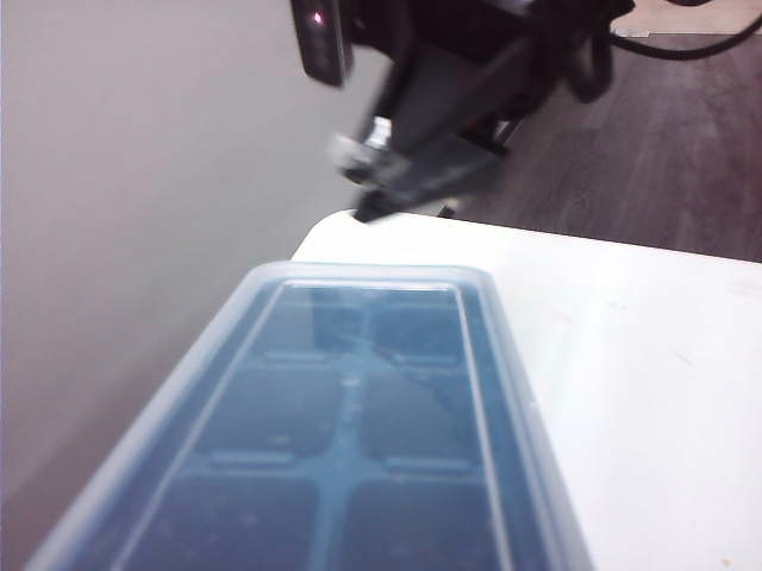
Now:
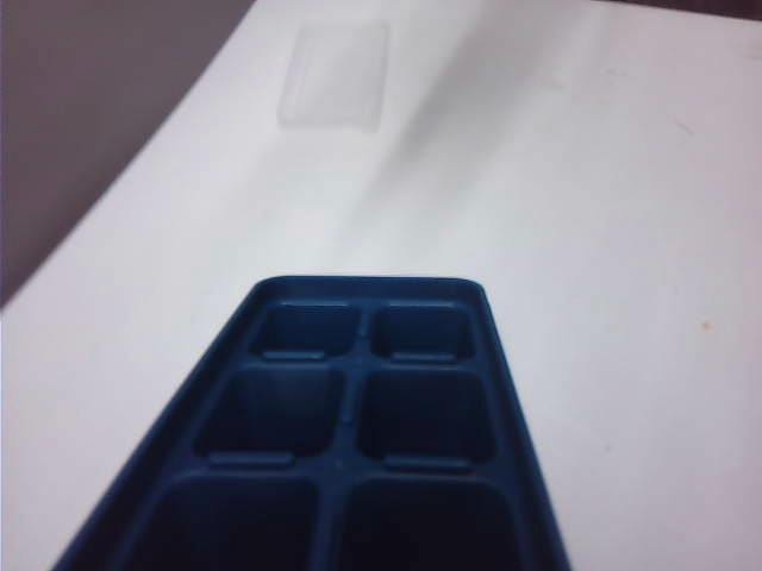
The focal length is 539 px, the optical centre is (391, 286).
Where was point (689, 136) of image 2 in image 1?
[687, 362]
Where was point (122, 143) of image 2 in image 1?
[168, 334]
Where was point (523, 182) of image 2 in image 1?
[542, 404]
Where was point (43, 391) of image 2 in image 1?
out of view
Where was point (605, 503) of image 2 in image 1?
out of view
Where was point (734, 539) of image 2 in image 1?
out of view
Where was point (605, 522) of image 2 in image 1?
out of view
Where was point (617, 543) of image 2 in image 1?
out of view
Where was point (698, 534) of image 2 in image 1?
out of view
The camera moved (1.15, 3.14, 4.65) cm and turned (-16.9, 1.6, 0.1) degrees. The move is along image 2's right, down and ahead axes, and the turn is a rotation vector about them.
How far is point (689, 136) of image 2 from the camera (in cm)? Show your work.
Match in image 1: (687, 362)
Lens distortion: small
Without the rotation = (687, 362) rotated by (16.9, -1.6, -0.1) degrees = (668, 201)
Disparity in y = 201 − 136 = 65 px
Pixels from centre = 201 − 286 = -85 px
Depth = (focal length × move down − pixels from centre × move ahead) ÷ disparity = (539 × 3.14 − (-85) × 4.65) ÷ 65 = (1692.46 − (-395.25)) ÷ 65 = 2087.71 ÷ 65 = 32.1 cm
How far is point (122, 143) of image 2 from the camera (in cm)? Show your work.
Match in image 1: (168, 334)
Lens distortion: small
Without the rotation = (168, 334) rotated by (16.9, -1.6, -0.1) degrees = (146, 173)
Disparity in y = 173 − 143 = 30 px
Pixels from centre = 173 − 286 = -113 px
Depth = (focal length × move down − pixels from centre × move ahead) ÷ disparity = (539 × 3.14 − (-113) × 4.65) ÷ 30 = (1692.46 − (-525.45)) ÷ 30 = 2217.91 ÷ 30 = 73.9 cm
